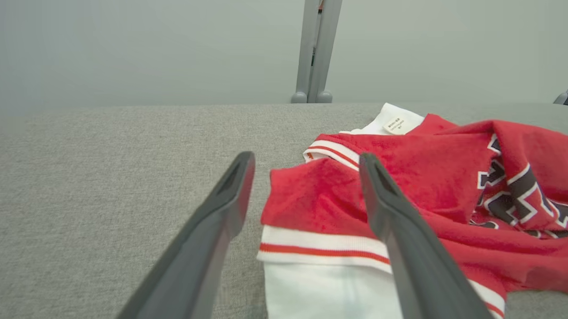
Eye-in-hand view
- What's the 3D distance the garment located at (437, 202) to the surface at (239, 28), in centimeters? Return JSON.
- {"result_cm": 49.3}
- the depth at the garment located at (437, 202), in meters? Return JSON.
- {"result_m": 0.186}
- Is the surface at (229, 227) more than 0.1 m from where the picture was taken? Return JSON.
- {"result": false}
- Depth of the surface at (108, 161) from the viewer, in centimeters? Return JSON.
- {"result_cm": 23.5}
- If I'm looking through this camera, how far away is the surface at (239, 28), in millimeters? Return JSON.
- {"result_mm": 518}
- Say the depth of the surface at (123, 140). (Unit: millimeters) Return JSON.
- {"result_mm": 258}
